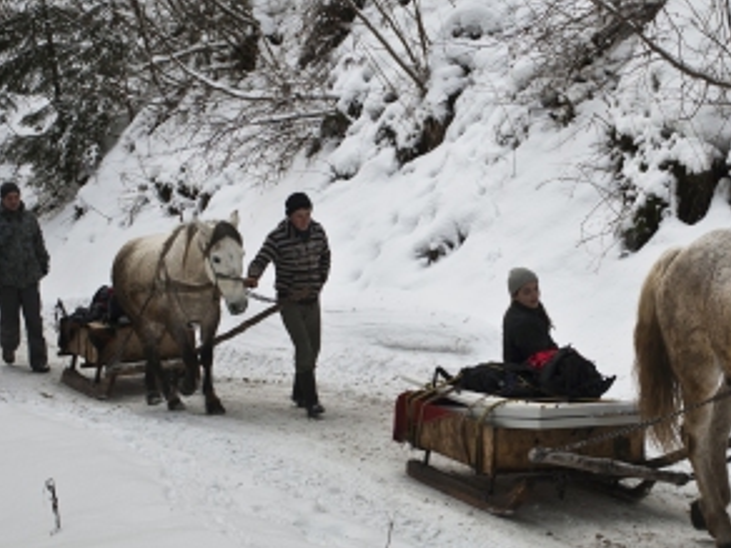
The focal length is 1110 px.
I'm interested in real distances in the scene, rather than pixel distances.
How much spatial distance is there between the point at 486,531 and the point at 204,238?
5.07 meters

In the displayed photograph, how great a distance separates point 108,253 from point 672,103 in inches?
459

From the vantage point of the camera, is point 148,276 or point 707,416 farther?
point 148,276

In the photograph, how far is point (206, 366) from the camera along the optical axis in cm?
1017

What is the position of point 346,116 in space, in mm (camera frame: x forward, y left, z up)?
(19256, 307, 2718)

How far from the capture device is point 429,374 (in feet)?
36.5

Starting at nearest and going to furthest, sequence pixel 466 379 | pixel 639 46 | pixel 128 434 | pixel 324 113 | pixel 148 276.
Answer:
pixel 466 379 < pixel 128 434 < pixel 148 276 < pixel 639 46 < pixel 324 113

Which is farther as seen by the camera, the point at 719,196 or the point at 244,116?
the point at 244,116

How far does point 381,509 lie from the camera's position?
6750 millimetres

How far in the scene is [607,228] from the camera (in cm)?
1268

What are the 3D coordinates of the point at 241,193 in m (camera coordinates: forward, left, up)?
(20.08, 2.18, 1.43)

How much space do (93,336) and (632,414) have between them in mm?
6185

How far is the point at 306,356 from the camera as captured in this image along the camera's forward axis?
10051 mm

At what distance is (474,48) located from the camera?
1716 cm

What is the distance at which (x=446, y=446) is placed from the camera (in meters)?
7.05

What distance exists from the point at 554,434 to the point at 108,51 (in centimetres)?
1825

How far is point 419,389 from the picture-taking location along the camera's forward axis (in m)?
7.63

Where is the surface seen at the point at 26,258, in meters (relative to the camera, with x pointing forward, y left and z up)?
(12.30, 3.62, 0.16)

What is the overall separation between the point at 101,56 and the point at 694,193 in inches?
576

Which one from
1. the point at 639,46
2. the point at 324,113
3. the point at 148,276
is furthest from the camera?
the point at 324,113

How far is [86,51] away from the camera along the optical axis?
22.9 metres

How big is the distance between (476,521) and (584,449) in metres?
0.81

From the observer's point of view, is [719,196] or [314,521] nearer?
[314,521]
